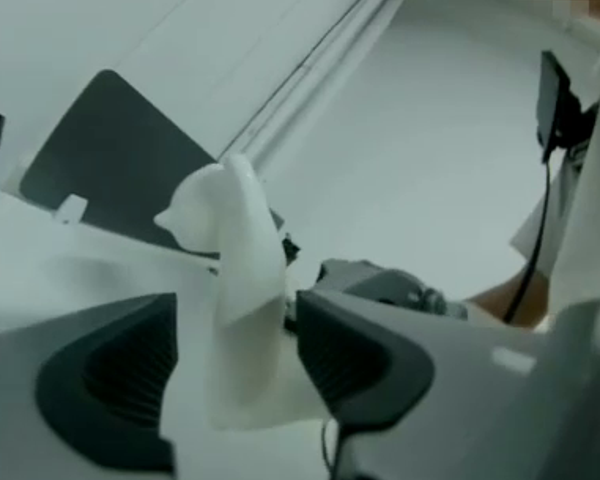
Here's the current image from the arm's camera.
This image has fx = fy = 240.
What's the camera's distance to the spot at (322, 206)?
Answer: 107.4 cm
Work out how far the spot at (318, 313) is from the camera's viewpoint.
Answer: 8.9 cm
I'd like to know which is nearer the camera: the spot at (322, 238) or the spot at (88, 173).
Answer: The spot at (88, 173)
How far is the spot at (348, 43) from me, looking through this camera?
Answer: 98.4 cm
